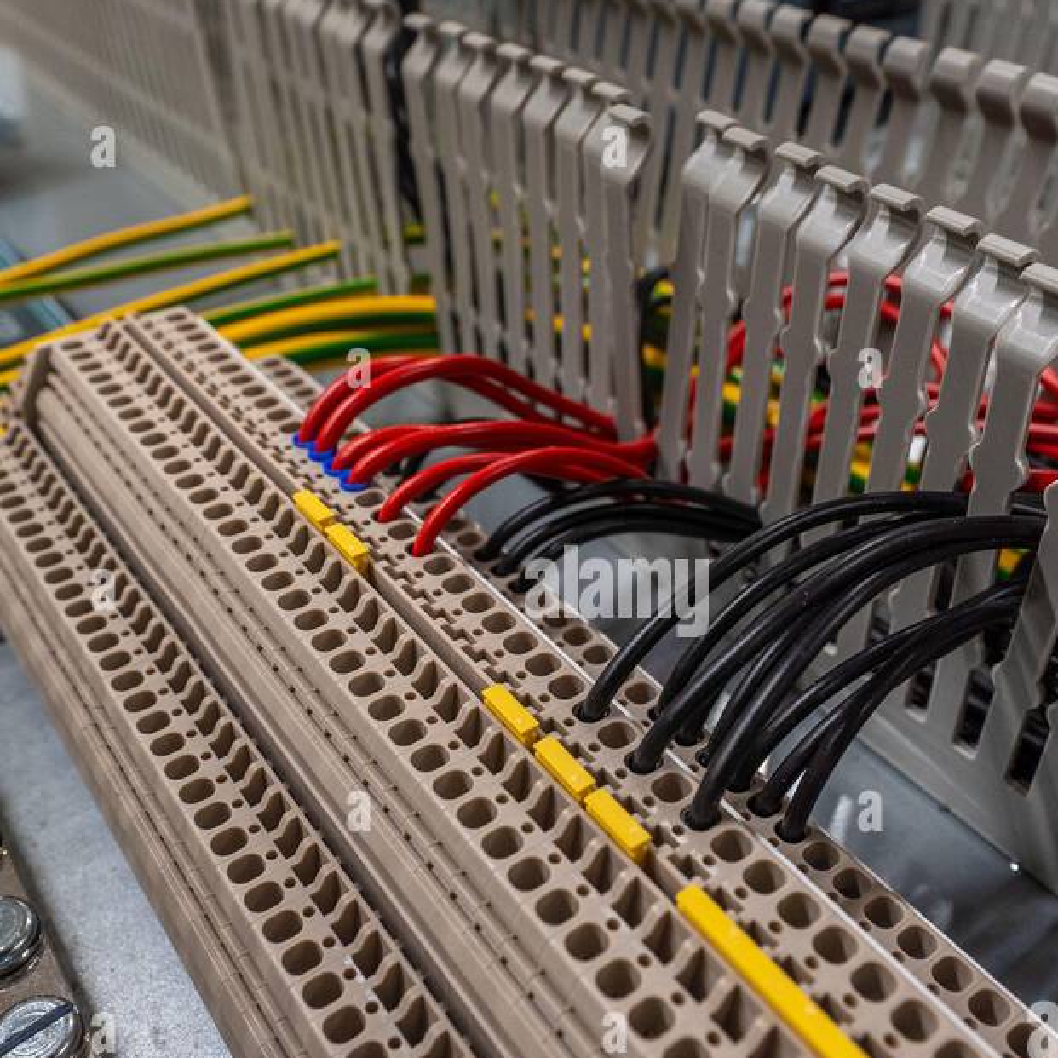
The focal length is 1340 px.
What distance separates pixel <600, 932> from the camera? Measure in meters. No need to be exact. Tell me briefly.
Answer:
The depth at pixel <600, 932> is 0.15 m.
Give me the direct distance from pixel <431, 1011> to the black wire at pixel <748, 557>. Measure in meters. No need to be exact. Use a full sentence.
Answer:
The black wire at pixel <748, 557> lies at a distance from pixel <431, 1011> of about 0.08 m.
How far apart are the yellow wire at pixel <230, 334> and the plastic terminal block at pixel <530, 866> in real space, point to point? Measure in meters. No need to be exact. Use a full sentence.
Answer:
The real-world distance between the yellow wire at pixel <230, 334> and the plastic terminal block at pixel <530, 866> is approximately 0.19 m.
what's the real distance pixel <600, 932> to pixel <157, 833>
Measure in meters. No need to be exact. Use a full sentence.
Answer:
The real-world distance between pixel <600, 932> and pixel <157, 833> is approximately 0.07 m.
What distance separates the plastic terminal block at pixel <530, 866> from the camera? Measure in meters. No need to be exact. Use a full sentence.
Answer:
The plastic terminal block at pixel <530, 866> appears at a camera distance of 0.16 m.
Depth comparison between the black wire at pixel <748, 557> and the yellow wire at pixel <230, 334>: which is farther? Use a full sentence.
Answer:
Ranking the black wire at pixel <748, 557> and the yellow wire at pixel <230, 334> by depth, the farther comes out as the yellow wire.
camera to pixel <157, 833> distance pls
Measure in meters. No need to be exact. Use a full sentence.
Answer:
From where the picture was taken, pixel <157, 833> is about 0.19 m away.
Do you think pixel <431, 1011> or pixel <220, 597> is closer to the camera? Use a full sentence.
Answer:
Between pixel <220, 597> and pixel <431, 1011>, the nearer to the camera turns out to be pixel <431, 1011>.
